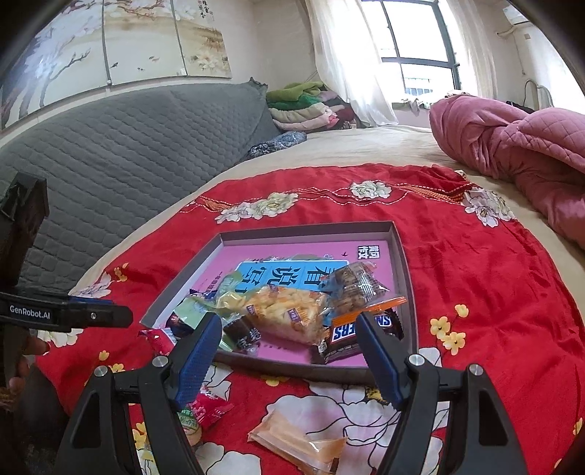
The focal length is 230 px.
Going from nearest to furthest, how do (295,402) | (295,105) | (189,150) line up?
1. (295,402)
2. (189,150)
3. (295,105)

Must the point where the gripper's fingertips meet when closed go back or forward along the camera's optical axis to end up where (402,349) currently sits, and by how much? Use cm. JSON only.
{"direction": "back", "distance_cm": 5.1}

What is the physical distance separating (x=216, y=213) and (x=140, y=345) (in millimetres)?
406

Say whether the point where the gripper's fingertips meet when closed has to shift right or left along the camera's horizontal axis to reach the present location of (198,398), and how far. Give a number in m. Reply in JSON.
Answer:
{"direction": "left", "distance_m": 0.077}

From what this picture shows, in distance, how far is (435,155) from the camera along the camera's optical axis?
66.3 cm

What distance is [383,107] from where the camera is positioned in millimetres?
1936

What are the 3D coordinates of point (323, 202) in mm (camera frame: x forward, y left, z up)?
(452, -70, 110)

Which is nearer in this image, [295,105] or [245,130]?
[245,130]

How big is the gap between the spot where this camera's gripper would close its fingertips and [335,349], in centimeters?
7.4

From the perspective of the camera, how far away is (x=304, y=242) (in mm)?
360

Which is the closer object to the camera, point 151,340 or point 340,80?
point 151,340

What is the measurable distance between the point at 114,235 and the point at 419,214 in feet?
2.776

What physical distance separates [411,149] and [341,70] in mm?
1980

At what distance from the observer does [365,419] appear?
131 millimetres

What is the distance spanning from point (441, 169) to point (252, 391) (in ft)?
1.807

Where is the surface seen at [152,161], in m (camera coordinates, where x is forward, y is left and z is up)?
(0.716, 0.549, 0.378)

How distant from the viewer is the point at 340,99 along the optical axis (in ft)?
6.645

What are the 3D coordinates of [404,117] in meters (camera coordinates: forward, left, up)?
(2.058, -1.374, 1.661)

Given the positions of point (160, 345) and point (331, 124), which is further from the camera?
point (331, 124)

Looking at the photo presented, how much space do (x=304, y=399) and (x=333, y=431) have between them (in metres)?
0.039

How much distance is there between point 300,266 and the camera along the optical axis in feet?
1.022

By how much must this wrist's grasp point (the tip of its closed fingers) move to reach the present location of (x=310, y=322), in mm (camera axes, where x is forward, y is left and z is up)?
(57, -17, -21)

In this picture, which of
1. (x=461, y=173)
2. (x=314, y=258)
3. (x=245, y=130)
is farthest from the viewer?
(x=245, y=130)

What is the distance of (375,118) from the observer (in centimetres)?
201.3

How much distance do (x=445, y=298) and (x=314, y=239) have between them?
0.216m

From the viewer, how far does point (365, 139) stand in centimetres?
104.8

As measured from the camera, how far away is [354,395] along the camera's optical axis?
150mm
